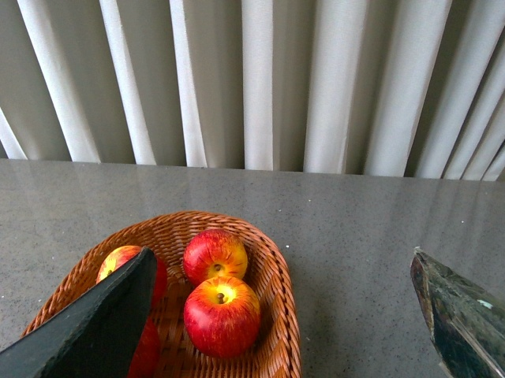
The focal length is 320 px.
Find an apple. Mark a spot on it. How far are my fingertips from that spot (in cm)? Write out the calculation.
Where the fingertips would meet: pixel (279, 259), depth ≈ 10.2 cm
Apple: pixel (222, 309), depth ≈ 27.4 cm
Forward = object depth − fingertip depth = 27.4 − 10.2 = 17.2 cm
Right of the fingertips ≈ -3.5 cm
Down from the fingertips ≈ 7.9 cm
Total distance = √(forward² + right² + down²) = √(17.2² + (-3.5)² + 7.9²) = 19.2 cm
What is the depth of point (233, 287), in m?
0.30
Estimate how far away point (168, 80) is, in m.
0.64
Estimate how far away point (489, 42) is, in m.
0.50
